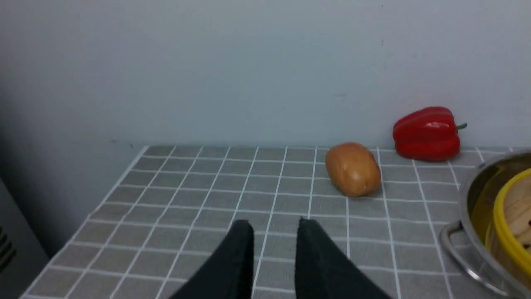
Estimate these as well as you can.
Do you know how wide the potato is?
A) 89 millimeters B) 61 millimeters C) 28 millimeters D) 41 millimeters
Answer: B)
